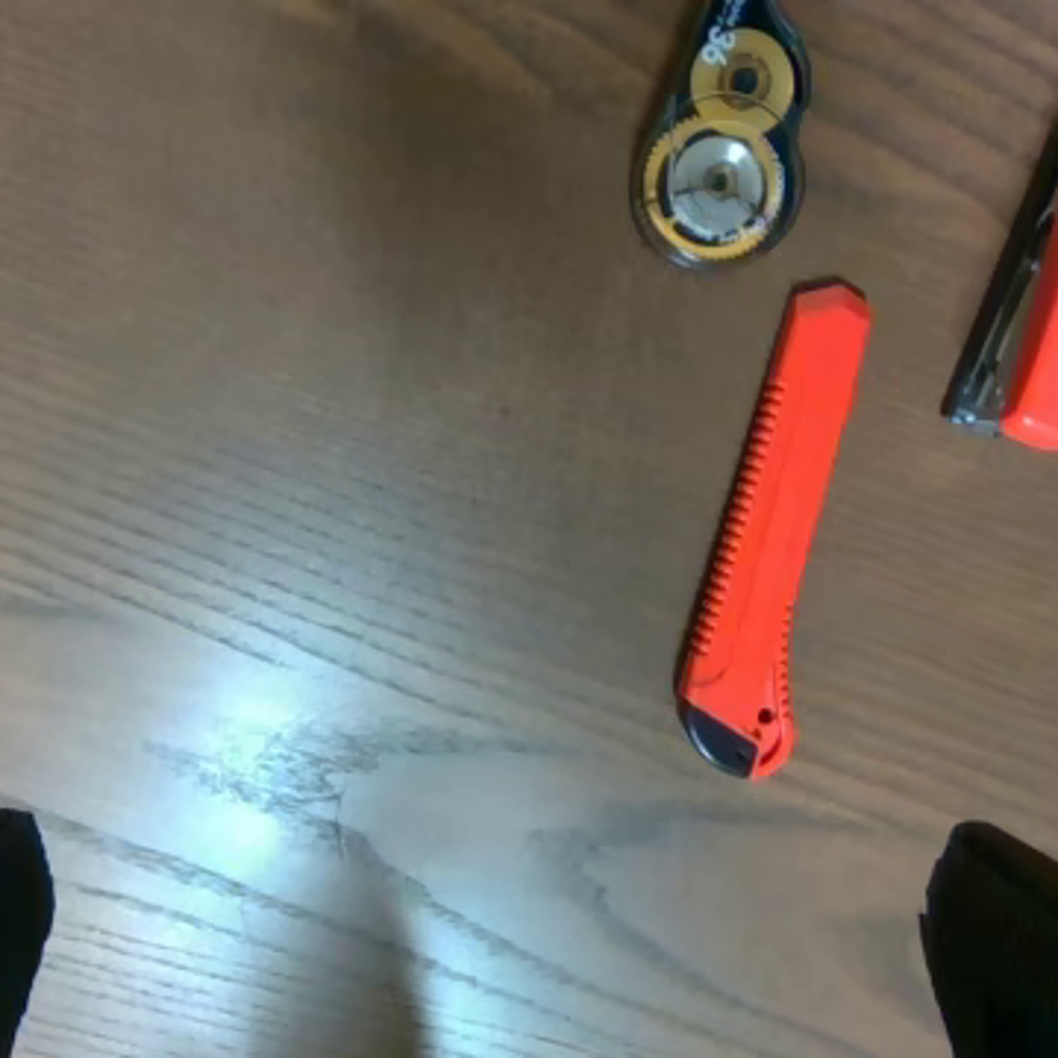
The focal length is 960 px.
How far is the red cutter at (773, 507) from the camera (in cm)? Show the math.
Real size: about 14.3 cm
Opposite edges: (725, 767), (814, 290)
Size in pixels = sqrt((814 - 725)^2 + (767 - 290)^2) = 485 px
Depth = focal length * real size / size in pixels = 960 * 14.3 / 485 = 28.3 cm
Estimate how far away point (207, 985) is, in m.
0.30
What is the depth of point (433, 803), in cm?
29.9
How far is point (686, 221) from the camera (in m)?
0.27
